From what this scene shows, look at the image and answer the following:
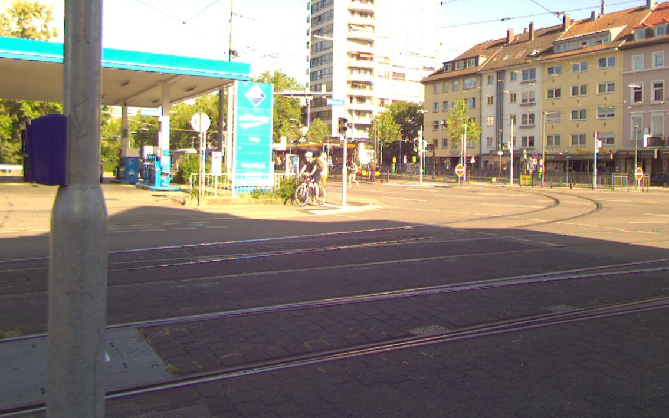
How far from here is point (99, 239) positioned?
976 cm

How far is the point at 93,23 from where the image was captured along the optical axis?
1.63 metres

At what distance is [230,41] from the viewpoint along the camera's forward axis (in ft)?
104

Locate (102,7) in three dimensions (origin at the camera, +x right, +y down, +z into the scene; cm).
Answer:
(-67, -56, 164)

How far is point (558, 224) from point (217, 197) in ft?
33.5

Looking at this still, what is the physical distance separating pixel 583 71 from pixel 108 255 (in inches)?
2691

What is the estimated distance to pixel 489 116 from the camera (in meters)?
79.3

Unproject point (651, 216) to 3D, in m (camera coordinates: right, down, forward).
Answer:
(8.13, 0.16, 14.99)

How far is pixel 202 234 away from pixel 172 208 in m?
5.86

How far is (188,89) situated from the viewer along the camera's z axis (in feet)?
97.1

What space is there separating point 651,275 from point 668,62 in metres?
60.9

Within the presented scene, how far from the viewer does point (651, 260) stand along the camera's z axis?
27.6ft

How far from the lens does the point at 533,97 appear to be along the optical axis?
72.6 meters

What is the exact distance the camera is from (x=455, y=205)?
18.5 meters

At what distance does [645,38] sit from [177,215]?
59912mm

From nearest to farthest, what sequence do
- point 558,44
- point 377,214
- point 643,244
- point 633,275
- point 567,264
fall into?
point 633,275, point 567,264, point 643,244, point 377,214, point 558,44

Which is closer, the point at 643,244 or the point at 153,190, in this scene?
the point at 643,244

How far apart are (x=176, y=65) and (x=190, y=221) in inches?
439

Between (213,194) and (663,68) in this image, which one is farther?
(663,68)

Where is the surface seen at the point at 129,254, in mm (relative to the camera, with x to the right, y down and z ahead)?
(-2831, 593, 8077)

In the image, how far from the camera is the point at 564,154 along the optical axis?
6929 centimetres

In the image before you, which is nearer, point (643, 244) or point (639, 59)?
point (643, 244)

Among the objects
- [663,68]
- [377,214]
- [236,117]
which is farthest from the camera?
[663,68]
